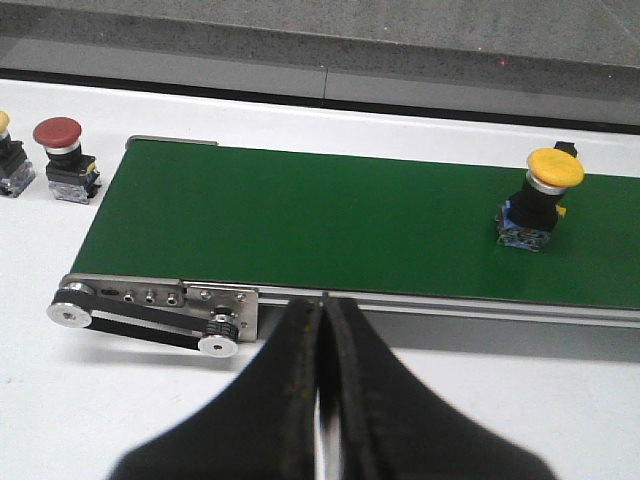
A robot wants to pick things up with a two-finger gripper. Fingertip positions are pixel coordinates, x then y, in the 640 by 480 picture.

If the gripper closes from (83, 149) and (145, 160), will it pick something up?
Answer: No

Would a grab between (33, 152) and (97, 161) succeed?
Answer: Yes

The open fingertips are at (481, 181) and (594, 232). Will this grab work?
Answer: Yes

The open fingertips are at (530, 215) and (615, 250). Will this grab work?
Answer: No

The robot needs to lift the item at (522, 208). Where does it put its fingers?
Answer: [[499, 178], [579, 215]]

